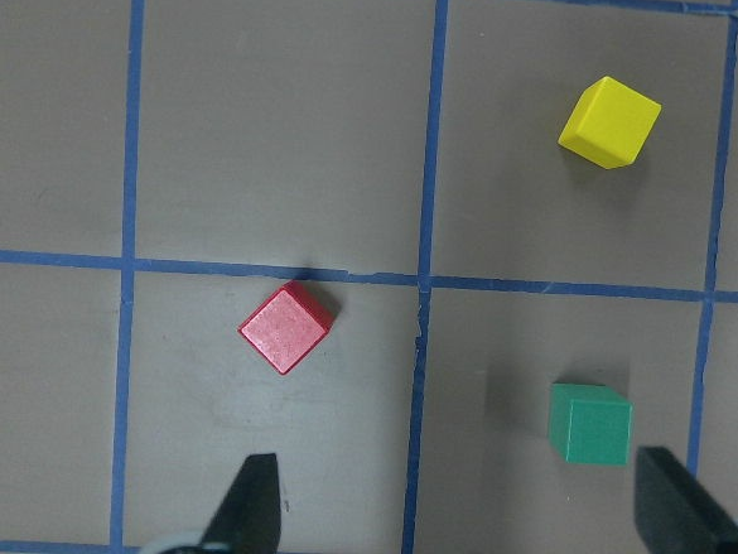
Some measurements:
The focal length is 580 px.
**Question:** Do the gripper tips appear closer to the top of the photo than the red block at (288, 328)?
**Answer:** No.

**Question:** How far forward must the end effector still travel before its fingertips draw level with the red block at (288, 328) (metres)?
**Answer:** Roughly 0.268 metres.

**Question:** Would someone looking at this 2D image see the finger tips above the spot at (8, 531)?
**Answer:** Yes.

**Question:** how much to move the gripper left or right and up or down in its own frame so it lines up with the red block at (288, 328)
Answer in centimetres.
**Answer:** 10.2 centimetres left, then 2.8 centimetres down.

